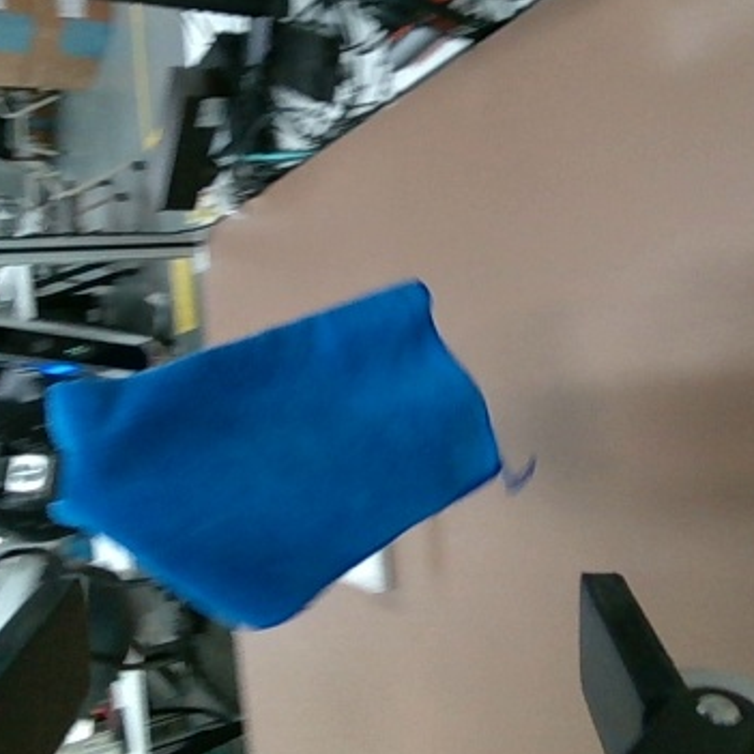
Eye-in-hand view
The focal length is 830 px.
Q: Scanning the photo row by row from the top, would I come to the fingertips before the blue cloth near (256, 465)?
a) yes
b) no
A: b
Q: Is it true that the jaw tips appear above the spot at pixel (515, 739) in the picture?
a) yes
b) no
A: a
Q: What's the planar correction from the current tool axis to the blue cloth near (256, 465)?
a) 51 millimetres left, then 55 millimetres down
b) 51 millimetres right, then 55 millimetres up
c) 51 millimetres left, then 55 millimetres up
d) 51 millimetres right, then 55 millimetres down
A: a
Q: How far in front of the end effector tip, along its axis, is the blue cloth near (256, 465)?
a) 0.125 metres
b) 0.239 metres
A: b
